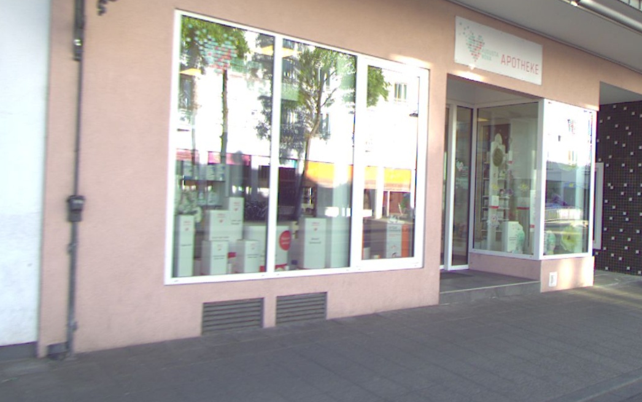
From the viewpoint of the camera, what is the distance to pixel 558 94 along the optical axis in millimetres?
8756

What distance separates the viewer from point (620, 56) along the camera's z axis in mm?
9772

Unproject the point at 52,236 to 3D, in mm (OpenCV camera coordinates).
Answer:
(-1983, 250, 4584)

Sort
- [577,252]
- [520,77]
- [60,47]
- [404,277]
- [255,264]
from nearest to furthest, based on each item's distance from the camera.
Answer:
[60,47] < [255,264] < [404,277] < [520,77] < [577,252]

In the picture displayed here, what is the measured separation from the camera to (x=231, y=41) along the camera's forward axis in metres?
5.46

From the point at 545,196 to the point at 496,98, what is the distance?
1.74m

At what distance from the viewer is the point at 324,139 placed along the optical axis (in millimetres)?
6432

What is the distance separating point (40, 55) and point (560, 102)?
8.12 metres

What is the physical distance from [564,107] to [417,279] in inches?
181

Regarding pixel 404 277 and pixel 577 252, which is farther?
pixel 577 252

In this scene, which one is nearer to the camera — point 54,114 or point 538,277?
point 54,114

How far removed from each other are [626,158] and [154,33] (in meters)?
10.3

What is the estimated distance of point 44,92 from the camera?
4564 mm

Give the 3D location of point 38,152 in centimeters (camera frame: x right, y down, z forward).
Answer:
(-207, -34, 455)

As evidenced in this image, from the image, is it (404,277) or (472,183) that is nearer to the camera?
(404,277)

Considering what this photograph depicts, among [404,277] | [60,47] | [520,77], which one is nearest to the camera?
[60,47]

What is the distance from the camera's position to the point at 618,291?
350 inches

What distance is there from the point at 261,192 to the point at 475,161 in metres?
4.69

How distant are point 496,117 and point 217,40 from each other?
701 cm

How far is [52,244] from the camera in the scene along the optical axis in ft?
15.0

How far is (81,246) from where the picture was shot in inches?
186

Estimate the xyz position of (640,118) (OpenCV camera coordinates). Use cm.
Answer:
(595, -147, 1111)

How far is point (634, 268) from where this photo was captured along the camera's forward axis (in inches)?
440
